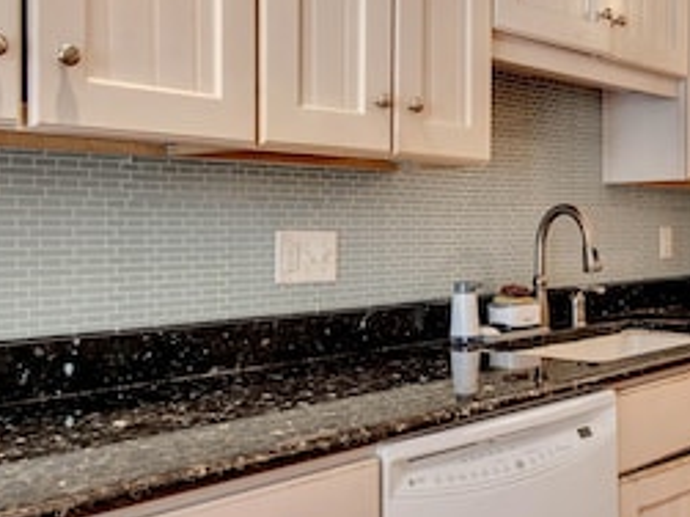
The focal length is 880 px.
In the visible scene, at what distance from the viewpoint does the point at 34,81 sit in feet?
4.19

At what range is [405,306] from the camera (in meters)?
2.09

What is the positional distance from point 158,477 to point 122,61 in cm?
62

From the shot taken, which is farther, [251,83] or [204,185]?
[204,185]

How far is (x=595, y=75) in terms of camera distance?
86.3 inches

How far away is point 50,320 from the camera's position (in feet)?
5.26

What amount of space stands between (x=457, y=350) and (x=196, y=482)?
98cm

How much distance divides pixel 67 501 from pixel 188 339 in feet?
2.36

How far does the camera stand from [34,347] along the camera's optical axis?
155cm

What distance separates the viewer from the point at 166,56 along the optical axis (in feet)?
4.58

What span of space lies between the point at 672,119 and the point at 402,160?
1028mm

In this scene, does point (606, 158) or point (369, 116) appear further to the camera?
point (606, 158)

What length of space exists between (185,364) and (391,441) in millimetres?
539

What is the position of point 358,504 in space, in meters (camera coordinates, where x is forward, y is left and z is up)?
(1.28, -0.03, -0.35)

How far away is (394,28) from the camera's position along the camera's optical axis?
1674 mm

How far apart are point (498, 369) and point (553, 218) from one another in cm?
75

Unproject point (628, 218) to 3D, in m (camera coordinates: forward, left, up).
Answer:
(2.81, -0.94, 0.13)

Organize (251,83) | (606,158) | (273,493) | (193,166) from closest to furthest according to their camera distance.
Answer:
(273,493) → (251,83) → (193,166) → (606,158)

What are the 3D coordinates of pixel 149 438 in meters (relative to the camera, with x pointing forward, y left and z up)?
(1.26, 0.25, -0.24)

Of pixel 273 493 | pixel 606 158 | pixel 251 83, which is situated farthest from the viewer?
pixel 606 158

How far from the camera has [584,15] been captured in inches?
81.3

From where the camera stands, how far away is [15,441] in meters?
1.27

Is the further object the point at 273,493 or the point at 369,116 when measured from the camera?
the point at 369,116
